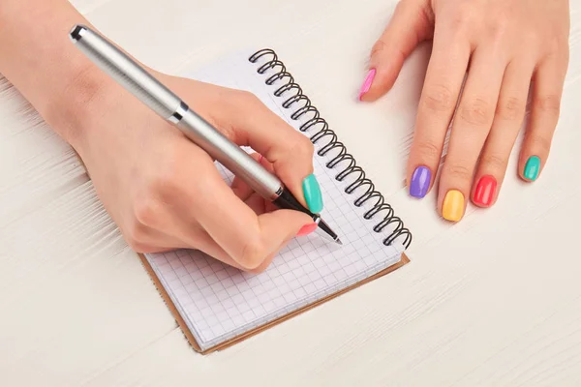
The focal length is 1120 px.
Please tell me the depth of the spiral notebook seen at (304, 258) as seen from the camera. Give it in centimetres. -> 51.3 centimetres.
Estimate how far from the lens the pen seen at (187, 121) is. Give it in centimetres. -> 45.0 centimetres.
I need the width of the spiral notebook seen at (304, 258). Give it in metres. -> 0.108 metres.
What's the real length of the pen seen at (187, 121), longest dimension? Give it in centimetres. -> 13.5 centimetres.
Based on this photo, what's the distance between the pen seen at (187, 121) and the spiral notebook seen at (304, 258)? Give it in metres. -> 0.098 metres.
